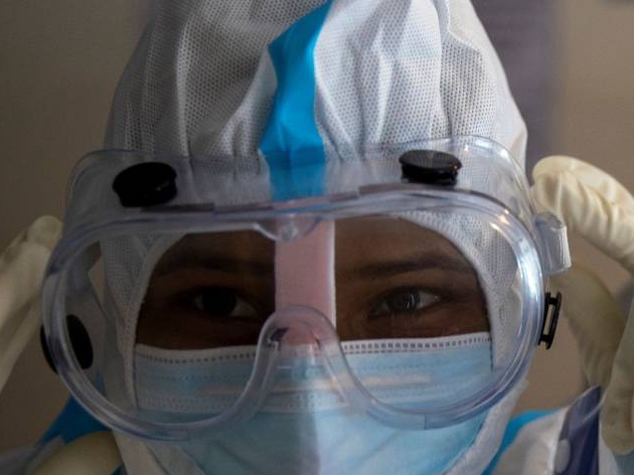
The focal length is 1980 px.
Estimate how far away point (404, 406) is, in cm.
74.6
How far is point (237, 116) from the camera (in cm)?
73.6
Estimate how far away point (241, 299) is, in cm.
74.3
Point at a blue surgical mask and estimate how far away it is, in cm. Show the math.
Location: (321, 426)
Edges: (143, 395), (483, 419)
Span in the image = sqrt((483 - 143)^2 + (419 - 395)^2) = 341 px
Actual span: about 12.9 cm
Depth = focal length * actual span / span in the image = 1980 * 12.9 / 341 = 74.9 cm
